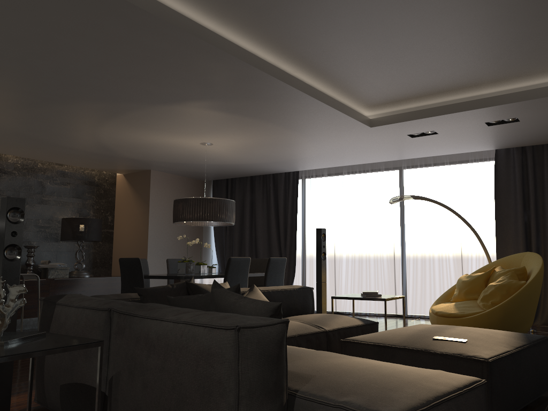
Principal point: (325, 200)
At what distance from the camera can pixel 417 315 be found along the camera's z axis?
7534mm

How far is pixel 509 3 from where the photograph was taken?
129 inches

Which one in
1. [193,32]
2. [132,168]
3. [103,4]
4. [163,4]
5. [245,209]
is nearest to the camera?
[103,4]

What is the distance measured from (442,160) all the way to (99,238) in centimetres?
571

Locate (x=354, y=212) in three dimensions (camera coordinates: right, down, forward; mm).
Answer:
(495, 200, 8264)

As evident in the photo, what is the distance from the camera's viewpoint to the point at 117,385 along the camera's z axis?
219 centimetres

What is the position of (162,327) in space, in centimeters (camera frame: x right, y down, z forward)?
(-71, 55, 205)

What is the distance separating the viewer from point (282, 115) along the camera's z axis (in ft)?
16.9

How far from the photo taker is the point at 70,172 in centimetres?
791

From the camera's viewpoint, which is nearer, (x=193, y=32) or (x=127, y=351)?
(x=127, y=351)

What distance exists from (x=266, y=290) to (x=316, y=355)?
1911mm

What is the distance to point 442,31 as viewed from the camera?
3.69 metres

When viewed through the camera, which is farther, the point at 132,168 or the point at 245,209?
the point at 245,209

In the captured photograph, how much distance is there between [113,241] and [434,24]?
23.2 feet

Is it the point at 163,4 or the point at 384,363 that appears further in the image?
the point at 163,4

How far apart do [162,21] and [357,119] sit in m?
2.67

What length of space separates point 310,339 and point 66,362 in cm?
158

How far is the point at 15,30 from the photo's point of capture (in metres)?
3.25

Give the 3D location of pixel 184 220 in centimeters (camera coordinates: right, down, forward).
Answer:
(-177, 24, 589)

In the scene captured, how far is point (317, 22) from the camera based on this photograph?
3527mm

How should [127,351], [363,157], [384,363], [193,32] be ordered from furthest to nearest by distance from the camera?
[363,157] → [193,32] → [384,363] → [127,351]

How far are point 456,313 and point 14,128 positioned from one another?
17.9 ft

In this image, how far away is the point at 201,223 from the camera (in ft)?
20.4
